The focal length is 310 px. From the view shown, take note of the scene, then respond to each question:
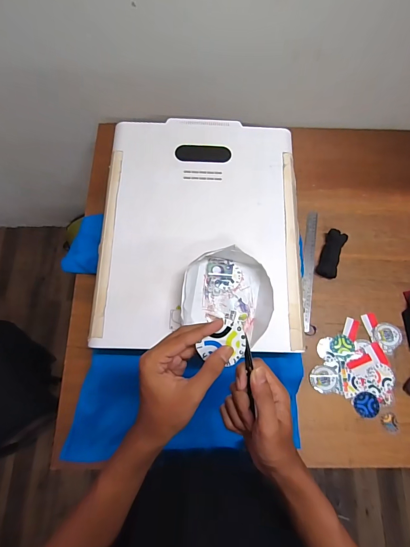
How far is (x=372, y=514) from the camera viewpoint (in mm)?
1297

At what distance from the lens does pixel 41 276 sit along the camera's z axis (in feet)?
5.32

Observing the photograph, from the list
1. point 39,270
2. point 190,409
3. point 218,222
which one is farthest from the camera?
point 39,270

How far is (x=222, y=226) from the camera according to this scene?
2.113ft

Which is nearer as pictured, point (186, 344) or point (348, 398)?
point (186, 344)

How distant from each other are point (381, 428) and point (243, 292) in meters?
0.45

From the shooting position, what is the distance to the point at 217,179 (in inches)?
26.59

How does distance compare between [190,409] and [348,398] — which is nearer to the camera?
[190,409]

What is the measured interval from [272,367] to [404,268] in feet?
1.50

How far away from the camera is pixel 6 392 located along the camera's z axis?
3.398 feet

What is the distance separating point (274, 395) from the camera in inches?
14.24

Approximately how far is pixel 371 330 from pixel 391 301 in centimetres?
9.7

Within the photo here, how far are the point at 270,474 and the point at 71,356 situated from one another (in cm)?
52.0

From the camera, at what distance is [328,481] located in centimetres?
134.8

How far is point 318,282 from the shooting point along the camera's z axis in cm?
79.7

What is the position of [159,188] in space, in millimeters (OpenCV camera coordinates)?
(-98, -181, 667)

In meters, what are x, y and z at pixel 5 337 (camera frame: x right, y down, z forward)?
(-0.665, 0.212, 1.040)

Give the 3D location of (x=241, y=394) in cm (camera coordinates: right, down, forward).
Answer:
(4.3, 14.2, 36.5)

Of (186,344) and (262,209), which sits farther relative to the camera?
(262,209)

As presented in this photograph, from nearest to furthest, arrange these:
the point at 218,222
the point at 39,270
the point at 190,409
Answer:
the point at 190,409 → the point at 218,222 → the point at 39,270

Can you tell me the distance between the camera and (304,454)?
0.66 metres

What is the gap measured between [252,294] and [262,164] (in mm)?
293

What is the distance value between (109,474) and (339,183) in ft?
2.84
